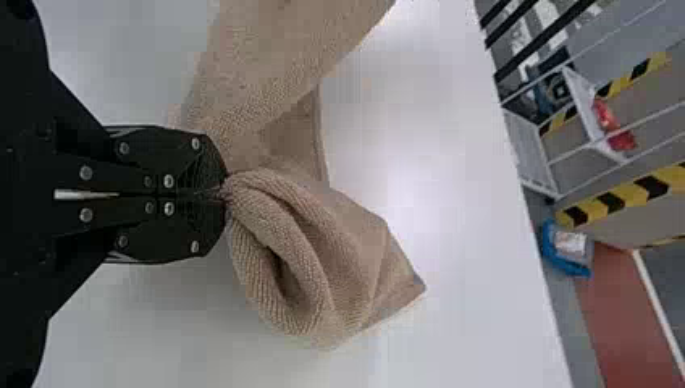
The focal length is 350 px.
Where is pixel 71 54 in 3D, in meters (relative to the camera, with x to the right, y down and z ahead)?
(-0.222, -0.111, 0.280)

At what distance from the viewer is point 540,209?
204.7 centimetres

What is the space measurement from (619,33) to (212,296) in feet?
8.765

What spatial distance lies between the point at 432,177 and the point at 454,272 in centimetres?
11.7

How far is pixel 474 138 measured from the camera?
0.509 meters

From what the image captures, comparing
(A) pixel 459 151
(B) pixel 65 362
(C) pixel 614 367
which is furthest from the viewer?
(C) pixel 614 367

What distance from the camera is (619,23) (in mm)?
2086

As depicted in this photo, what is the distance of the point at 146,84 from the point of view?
0.302 m

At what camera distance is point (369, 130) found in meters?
0.407

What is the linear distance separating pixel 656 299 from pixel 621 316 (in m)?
0.569

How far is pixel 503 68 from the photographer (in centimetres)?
204.4

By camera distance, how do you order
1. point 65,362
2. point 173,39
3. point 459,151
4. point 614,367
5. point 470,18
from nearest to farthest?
point 65,362 < point 173,39 < point 459,151 < point 470,18 < point 614,367

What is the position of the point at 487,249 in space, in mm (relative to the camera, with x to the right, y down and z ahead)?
(165, 68, 415)

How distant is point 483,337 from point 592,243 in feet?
6.328

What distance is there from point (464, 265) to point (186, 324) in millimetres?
281

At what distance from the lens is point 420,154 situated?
43.4 cm

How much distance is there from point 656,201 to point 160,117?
2.318m

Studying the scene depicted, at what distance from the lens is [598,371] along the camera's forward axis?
1678 millimetres

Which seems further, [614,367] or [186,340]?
[614,367]

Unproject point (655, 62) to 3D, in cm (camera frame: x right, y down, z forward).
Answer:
(162.4, -68.8, 183.9)

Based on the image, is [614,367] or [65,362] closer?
[65,362]

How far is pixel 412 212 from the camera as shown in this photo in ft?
1.254

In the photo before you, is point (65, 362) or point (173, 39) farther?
point (173, 39)
